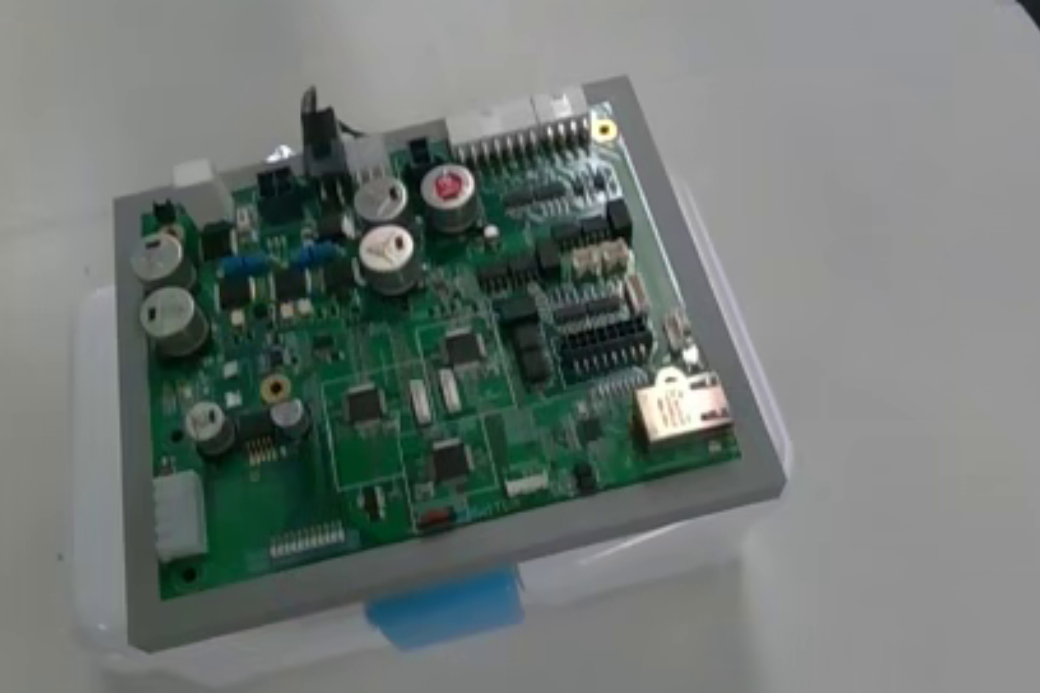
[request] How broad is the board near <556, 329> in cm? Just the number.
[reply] 16.9
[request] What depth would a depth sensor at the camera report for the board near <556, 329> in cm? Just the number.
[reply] 31.4
